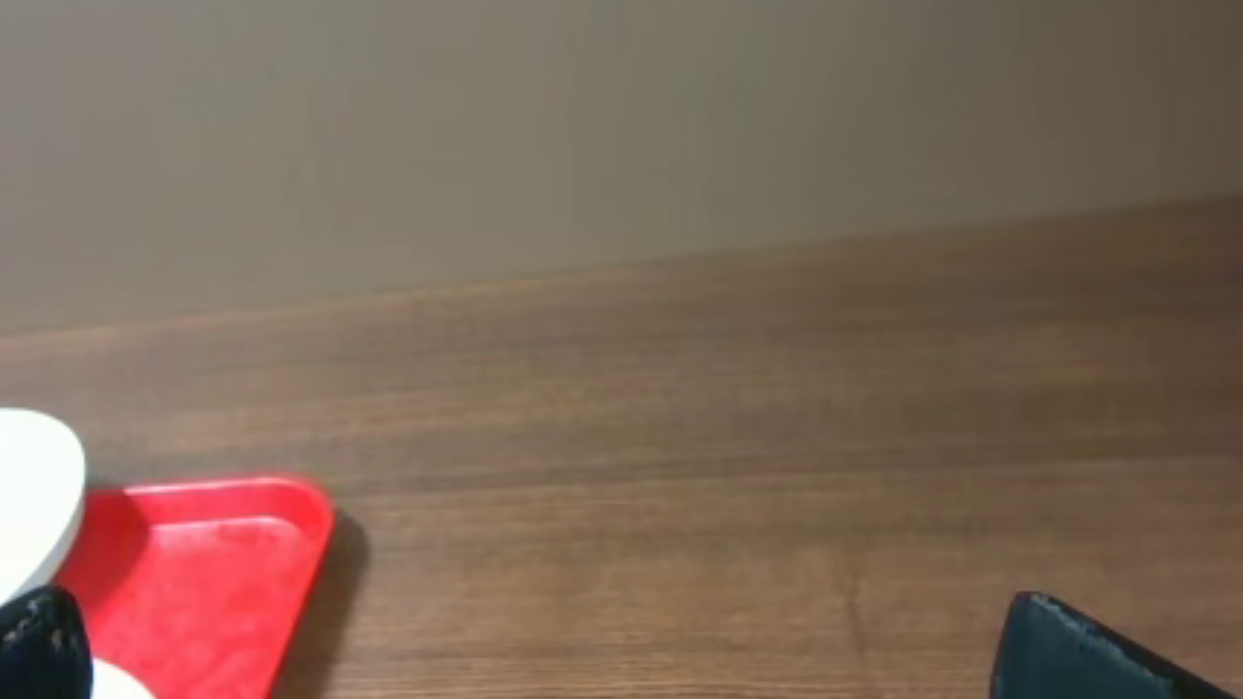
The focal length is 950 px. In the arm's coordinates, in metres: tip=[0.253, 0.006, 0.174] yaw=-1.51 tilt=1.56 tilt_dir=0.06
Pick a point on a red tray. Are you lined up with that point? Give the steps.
Red tray: at (216, 583)
Spot straight below the gripper: below the picture
Offset right in the picture ≈ -0.169 m
Offset up in the picture ≈ 0.235 m
Picture right, in the arm's axes = (cos(yaw), sin(yaw)) = (cos(-1.51), sin(-1.51)) = (0.061, -0.998)
Picture up, in the arm's axes = (-sin(yaw), cos(yaw)) = (0.998, 0.061)
Move = offset right × picture right + offset up × picture up = -0.169 × (0.061, -0.998) + 0.235 × (0.998, 0.061) = (0.224, 0.183) m
New position = tip + move = (0.253, 0.006) + (0.224, 0.183) = (0.477, 0.189) m
Distance to move = √(0.224² + 0.183²) = 0.289 m
Lined up (within 0.02 m)? 0.289 ≥ 0.02, so no
